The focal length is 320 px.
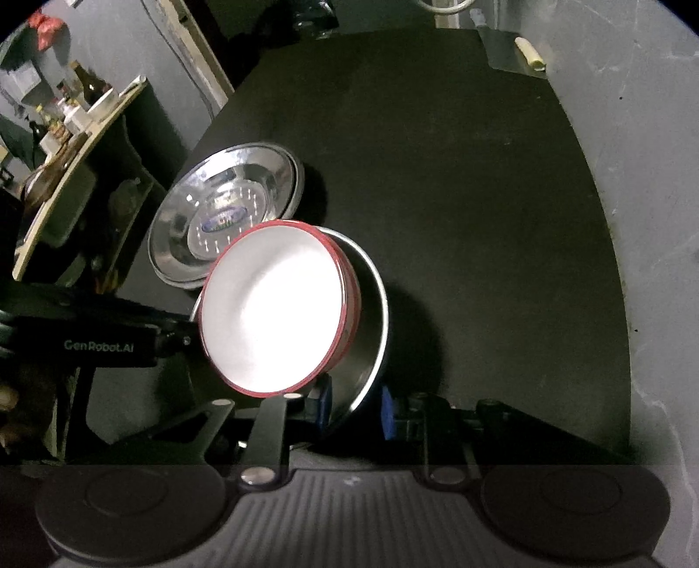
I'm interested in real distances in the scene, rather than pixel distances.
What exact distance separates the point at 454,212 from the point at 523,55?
335mm

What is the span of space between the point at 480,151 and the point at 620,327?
7.58 inches

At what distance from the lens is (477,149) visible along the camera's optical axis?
262 millimetres

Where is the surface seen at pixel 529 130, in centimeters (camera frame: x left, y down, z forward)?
(-17.6, -17.3, 26.1)

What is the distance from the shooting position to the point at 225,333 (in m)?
0.148

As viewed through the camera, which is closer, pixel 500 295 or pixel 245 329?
pixel 245 329

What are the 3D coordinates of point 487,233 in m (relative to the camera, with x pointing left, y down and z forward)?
(-0.099, -0.051, 0.225)

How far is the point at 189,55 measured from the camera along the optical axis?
67.6cm

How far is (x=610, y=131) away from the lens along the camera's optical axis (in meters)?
0.180

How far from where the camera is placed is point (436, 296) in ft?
0.705

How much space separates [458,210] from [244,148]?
21.6 cm

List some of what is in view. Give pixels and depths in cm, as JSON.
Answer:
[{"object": "single steel plate", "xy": [371, 323], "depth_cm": 13.9}]

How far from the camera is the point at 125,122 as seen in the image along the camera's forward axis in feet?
2.573

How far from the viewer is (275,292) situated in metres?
0.148

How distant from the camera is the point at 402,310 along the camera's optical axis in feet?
0.710

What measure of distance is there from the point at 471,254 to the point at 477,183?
7.2cm

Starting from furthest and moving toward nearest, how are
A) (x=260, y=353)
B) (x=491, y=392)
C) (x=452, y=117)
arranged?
(x=452, y=117) → (x=491, y=392) → (x=260, y=353)

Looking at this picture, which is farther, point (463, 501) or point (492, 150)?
point (492, 150)
